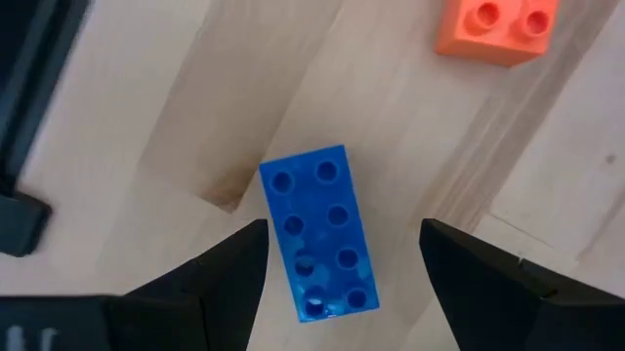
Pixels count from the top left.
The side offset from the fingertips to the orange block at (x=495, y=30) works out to 5.3 cm right.
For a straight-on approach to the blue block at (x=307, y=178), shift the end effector 1.3 cm left and 1.5 cm up.
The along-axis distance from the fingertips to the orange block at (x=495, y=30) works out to 2.5 cm.
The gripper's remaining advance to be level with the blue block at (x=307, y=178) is 1.2 cm.
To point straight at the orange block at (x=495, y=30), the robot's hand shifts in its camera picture up.
